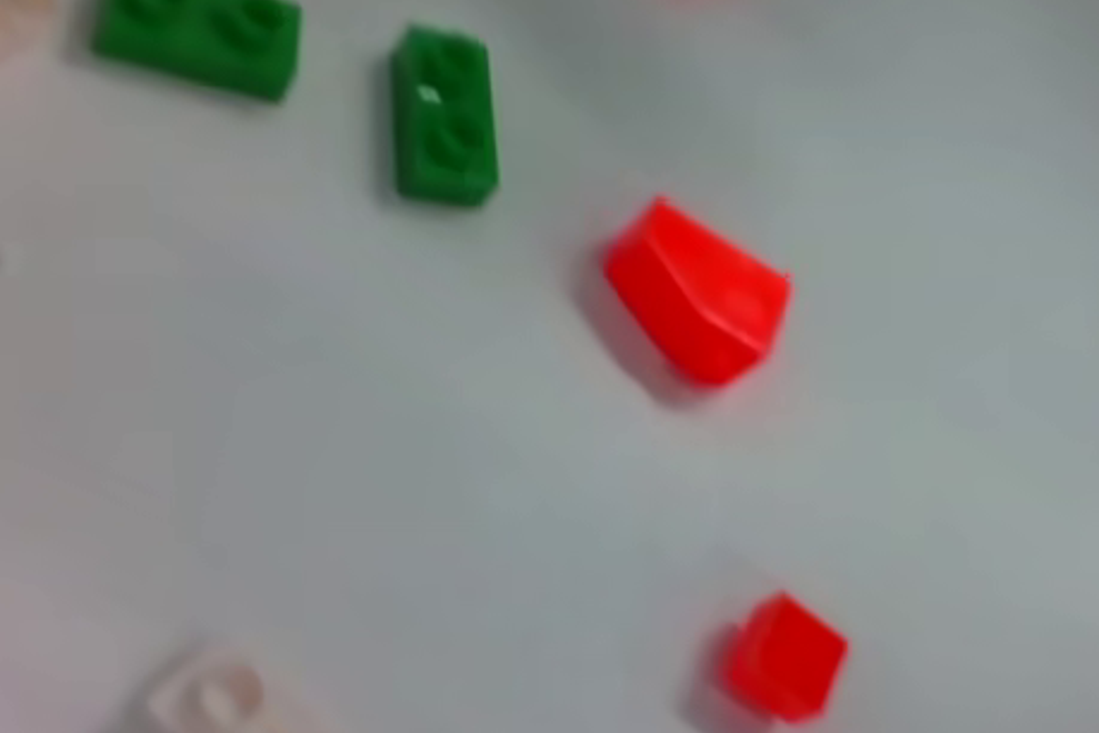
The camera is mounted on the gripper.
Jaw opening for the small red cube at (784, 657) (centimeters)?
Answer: 1.8 cm
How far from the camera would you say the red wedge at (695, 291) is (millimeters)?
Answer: 261 mm
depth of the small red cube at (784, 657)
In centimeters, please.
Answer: 24.1 cm
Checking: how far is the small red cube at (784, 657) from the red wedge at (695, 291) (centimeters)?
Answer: 6.7 cm
